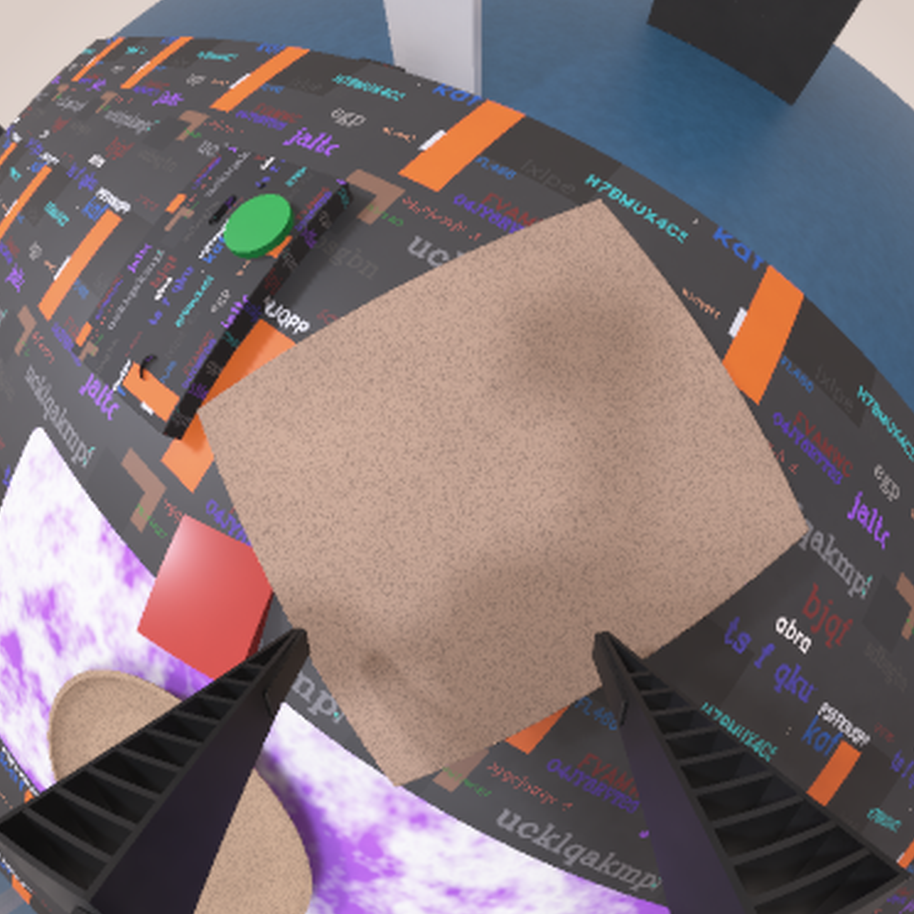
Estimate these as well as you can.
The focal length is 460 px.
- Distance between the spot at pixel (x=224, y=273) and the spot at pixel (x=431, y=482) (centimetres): 16.4
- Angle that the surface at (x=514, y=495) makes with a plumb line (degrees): 90
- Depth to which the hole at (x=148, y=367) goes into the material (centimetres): 0.4
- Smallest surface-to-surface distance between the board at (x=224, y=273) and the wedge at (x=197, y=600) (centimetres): 3.9
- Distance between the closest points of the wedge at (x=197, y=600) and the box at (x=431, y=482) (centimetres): 0.5
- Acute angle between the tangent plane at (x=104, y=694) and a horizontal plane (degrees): 25
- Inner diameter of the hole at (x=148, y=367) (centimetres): 1.5
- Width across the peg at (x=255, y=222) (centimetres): 4.0
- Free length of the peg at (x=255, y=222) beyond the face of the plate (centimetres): 0.7
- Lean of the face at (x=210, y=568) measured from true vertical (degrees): 75
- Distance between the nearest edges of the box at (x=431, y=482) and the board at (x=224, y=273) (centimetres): 2.6
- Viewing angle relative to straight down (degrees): 10
